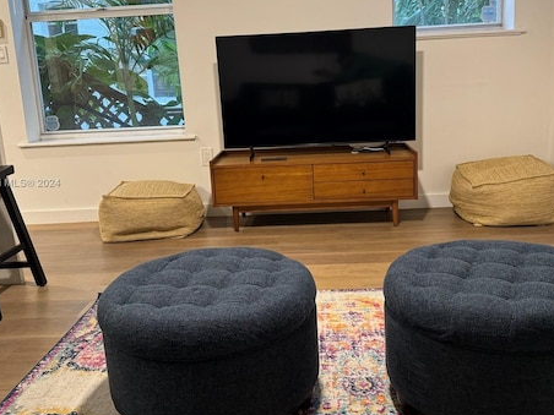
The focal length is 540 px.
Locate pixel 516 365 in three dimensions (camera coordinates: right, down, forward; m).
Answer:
(0.57, 0.37, 1.28)

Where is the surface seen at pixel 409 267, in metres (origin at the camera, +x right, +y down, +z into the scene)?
(0.38, 0.17, 1.56)

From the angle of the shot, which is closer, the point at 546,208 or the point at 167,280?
the point at 167,280

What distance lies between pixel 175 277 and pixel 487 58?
2.92 metres

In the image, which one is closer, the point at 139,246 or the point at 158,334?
the point at 158,334

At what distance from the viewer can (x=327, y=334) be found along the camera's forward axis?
2.08 m

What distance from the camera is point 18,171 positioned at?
4.06 m

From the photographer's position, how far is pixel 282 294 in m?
1.47

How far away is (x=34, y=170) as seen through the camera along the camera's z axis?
13.3ft

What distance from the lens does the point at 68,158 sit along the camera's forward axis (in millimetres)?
3991

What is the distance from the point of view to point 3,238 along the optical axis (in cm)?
285

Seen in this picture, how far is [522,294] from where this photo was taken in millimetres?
1347

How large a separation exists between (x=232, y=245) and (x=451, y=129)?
1.75 metres

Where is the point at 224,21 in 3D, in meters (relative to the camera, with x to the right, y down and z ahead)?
(-0.36, -1.28, 3.69)

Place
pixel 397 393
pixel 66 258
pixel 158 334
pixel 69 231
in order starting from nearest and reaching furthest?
pixel 158 334 < pixel 397 393 < pixel 66 258 < pixel 69 231

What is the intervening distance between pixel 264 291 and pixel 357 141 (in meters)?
2.25

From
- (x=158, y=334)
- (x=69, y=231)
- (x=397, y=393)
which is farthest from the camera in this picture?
(x=69, y=231)

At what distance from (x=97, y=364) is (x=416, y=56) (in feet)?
8.96

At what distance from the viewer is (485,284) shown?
1.41 meters

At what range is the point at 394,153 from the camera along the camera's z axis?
3538 millimetres

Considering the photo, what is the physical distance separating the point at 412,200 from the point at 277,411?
250cm

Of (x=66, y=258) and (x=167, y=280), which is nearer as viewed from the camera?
(x=167, y=280)

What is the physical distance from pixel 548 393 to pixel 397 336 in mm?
383
